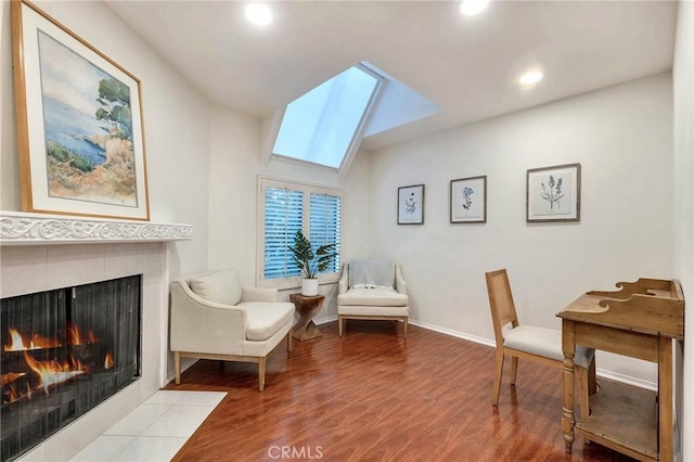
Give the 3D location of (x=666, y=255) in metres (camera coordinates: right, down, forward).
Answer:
(2.53, 0.19, 2.29)

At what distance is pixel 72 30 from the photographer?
1.52 meters

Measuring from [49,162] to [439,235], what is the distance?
360 cm

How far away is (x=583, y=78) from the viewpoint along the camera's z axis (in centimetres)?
246

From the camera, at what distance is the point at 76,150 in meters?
1.53

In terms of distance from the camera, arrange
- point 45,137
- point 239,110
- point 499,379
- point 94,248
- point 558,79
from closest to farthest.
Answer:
1. point 45,137
2. point 94,248
3. point 499,379
4. point 558,79
5. point 239,110

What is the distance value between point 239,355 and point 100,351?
87 centimetres

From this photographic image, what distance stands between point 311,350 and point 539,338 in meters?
2.08

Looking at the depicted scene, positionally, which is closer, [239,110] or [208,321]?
[208,321]

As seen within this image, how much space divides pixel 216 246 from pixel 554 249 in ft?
11.4

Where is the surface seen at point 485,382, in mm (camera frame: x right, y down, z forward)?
(1159, 1268, 2424)

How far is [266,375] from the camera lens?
99.0 inches

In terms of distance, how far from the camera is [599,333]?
5.07 feet

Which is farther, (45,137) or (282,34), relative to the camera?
(282,34)

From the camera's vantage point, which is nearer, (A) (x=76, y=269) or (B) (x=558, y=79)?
(A) (x=76, y=269)

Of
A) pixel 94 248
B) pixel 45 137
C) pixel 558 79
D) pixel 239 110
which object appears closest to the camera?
pixel 45 137

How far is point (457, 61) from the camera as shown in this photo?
229cm

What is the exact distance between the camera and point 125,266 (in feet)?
6.28

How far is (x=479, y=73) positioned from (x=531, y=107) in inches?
39.1

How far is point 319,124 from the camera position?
388 cm

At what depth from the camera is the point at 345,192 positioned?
4.40 m

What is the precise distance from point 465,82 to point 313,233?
249 centimetres

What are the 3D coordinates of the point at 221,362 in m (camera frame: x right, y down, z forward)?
(-1.19, 1.25, 2.74)
